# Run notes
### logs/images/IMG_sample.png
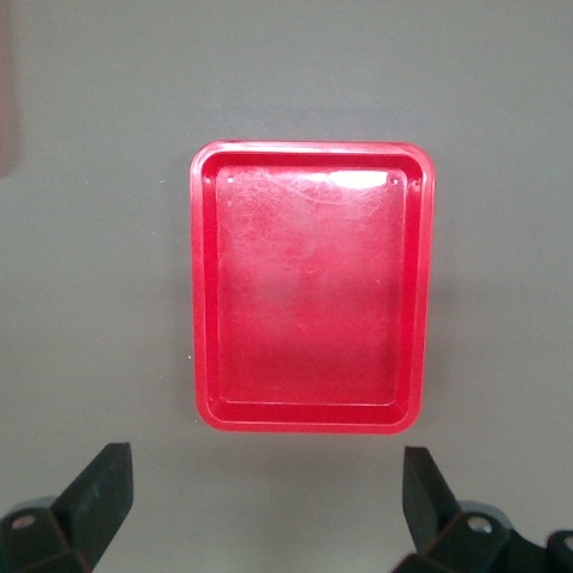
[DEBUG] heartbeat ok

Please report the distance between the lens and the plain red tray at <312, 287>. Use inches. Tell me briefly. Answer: I'd say 21.5in.
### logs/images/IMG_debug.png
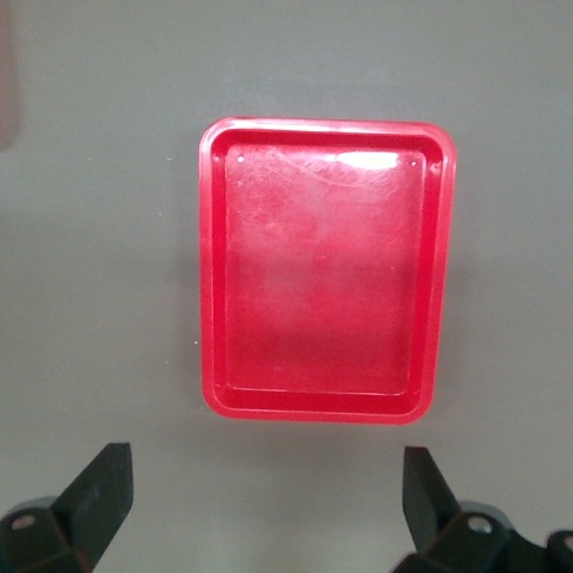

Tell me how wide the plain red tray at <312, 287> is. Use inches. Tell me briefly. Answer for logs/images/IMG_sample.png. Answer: It's about 10.5in across.
